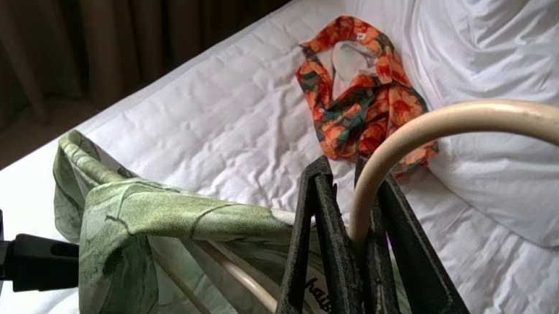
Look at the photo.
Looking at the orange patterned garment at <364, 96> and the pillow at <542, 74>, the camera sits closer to the pillow.
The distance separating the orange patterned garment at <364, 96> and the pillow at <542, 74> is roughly 13.1 inches.
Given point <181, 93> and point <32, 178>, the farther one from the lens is point <181, 93>.
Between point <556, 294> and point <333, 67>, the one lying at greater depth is point <333, 67>.
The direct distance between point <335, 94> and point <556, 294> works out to 24.0 inches.
